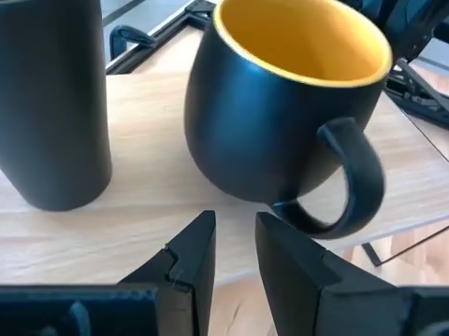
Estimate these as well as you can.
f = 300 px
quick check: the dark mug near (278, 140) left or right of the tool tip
right
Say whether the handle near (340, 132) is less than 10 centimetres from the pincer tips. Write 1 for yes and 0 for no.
1
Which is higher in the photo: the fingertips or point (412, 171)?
point (412, 171)
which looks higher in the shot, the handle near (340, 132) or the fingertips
the handle near (340, 132)
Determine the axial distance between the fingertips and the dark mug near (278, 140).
19 millimetres
